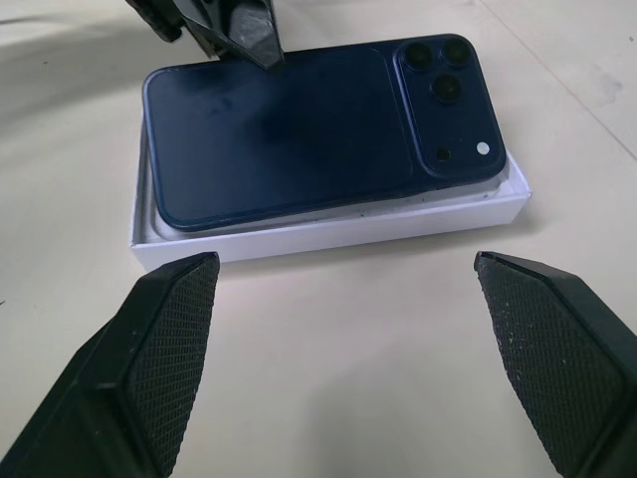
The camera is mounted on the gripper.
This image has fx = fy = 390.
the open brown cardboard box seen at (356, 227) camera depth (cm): Not visible.
point (48, 109) camera distance (cm): 22.9
